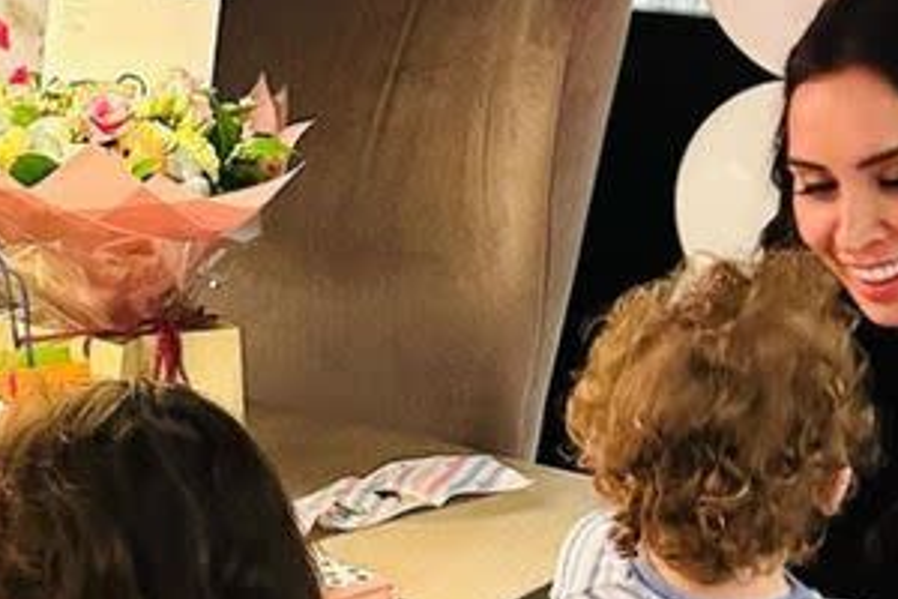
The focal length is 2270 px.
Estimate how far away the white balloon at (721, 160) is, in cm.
249.4
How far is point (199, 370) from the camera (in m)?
1.716
